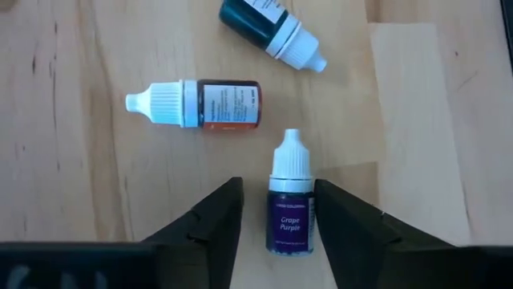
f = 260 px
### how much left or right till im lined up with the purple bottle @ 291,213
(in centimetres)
0.2 cm right.

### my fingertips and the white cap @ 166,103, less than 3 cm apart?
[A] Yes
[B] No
[B] No

